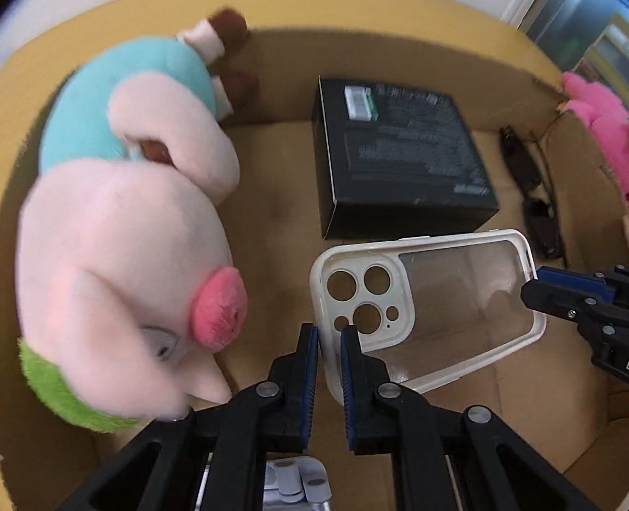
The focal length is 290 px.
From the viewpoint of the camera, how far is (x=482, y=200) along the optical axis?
14.9 centimetres

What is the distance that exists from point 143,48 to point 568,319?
25.9 centimetres

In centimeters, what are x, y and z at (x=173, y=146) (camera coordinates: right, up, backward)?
(-5.3, 4.0, -9.5)

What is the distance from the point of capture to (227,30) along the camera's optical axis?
124mm

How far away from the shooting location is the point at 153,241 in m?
0.08

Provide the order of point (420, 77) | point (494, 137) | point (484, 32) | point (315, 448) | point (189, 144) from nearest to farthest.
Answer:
point (189, 144)
point (315, 448)
point (420, 77)
point (494, 137)
point (484, 32)

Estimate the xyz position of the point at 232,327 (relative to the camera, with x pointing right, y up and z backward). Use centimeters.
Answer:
(-3.1, -2.7, -10.4)

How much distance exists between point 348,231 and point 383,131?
0.204 feet

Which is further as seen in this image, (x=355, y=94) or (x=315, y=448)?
(x=355, y=94)

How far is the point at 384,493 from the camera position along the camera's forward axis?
5.00 inches

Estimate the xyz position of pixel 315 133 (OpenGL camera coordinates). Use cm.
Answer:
(0.0, 8.5, -19.2)

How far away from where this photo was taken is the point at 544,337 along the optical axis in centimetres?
17.3

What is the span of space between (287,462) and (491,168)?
27.3 cm

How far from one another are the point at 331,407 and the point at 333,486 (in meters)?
0.05

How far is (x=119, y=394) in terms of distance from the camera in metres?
0.06

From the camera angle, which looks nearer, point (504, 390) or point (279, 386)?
point (279, 386)

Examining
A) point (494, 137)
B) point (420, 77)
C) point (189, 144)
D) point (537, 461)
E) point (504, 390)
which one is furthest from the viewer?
point (494, 137)

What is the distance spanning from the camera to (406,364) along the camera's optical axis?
144 mm

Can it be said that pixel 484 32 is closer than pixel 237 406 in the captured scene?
No

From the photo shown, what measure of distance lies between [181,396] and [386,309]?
0.342 ft

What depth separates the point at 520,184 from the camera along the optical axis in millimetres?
209

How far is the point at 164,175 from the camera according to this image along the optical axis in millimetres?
91

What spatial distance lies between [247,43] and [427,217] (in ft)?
0.50
